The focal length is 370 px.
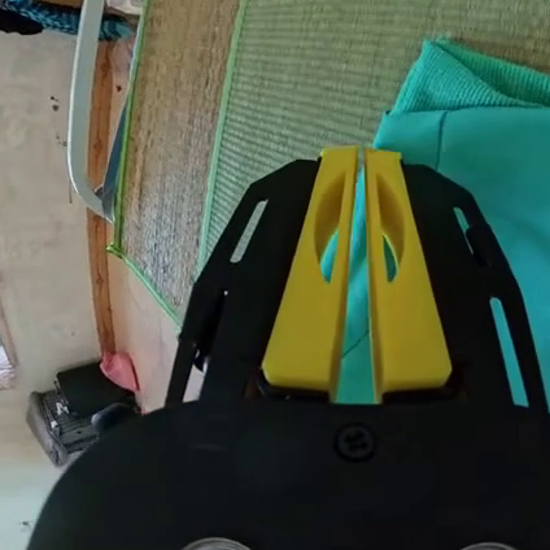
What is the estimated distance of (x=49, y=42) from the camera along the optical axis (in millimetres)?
2183

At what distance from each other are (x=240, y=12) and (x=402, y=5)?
9.08 inches

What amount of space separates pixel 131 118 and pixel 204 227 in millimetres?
329

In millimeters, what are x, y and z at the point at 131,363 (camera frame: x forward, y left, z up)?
(3574, 1408, -914)

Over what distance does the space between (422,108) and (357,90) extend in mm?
81

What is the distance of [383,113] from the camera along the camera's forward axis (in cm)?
25.1

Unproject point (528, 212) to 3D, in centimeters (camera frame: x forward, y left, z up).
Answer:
(17.3, -14.3, 2.9)

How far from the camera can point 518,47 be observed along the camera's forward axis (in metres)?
0.161

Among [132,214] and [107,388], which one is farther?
[107,388]

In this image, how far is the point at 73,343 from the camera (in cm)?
367.8

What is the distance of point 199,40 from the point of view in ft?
1.442

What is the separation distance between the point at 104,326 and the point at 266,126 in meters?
3.862

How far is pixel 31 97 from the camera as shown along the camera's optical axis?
236.3cm

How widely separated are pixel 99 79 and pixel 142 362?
238.5 centimetres

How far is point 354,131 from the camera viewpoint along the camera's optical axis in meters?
0.277

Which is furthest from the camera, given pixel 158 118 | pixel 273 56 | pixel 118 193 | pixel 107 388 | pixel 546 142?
pixel 107 388

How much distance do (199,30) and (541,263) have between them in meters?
0.502

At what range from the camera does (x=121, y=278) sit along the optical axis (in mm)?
3156

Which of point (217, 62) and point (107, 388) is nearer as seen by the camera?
point (217, 62)

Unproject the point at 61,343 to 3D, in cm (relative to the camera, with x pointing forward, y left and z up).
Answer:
(360.2, 220.7, -81.0)

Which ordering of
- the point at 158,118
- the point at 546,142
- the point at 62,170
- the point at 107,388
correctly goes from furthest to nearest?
1. the point at 107,388
2. the point at 62,170
3. the point at 158,118
4. the point at 546,142

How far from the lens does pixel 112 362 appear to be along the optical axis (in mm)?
3558

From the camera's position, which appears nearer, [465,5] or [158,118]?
[465,5]
